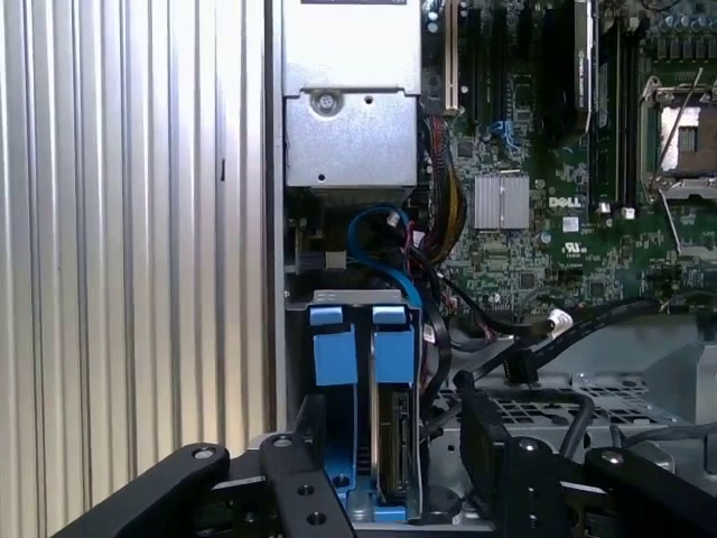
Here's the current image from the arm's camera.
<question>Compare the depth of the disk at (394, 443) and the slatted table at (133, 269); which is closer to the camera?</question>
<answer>The disk</answer>
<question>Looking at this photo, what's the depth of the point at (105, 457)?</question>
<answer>37.9 centimeters</answer>
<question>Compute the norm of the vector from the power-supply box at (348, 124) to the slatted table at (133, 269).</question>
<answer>25.7 centimeters</answer>
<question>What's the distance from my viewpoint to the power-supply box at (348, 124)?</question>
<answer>20.9 centimeters</answer>
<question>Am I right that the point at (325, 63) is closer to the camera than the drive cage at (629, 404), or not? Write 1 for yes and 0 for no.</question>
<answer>1</answer>
